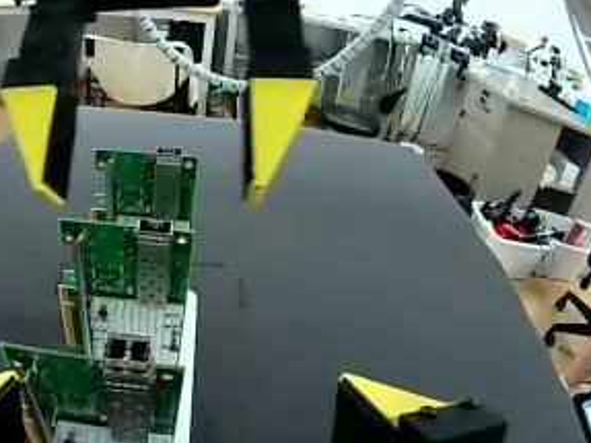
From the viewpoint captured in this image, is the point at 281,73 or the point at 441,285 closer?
the point at 281,73

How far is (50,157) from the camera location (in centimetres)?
13.0

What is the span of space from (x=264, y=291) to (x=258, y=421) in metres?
0.136

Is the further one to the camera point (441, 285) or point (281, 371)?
point (441, 285)

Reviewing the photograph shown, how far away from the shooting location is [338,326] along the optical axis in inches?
14.96

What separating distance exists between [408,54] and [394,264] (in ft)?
7.907

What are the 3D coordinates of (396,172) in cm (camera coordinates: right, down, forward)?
(16.3, -7.7, 67.7)

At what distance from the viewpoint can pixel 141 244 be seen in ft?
0.609

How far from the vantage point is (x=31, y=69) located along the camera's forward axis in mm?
129

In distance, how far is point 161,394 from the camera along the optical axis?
0.137 metres

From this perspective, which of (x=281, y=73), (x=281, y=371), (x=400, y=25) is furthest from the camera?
(x=400, y=25)

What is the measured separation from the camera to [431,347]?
0.382m

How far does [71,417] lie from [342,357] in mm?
246

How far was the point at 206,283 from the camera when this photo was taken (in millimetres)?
384

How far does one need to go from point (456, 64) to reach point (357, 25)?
0.678m

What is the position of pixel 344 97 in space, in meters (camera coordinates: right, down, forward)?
(0.369, -0.841, 2.922)

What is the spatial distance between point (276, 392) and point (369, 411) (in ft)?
0.759

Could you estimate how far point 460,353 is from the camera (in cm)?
38.4

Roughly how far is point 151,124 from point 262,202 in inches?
10.18

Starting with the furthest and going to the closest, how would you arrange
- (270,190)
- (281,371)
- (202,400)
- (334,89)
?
(334,89)
(270,190)
(281,371)
(202,400)

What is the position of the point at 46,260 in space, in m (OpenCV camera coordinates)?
(-0.228, 0.037, 0.352)

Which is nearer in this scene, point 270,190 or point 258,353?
point 258,353

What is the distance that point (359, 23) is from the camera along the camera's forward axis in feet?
8.213
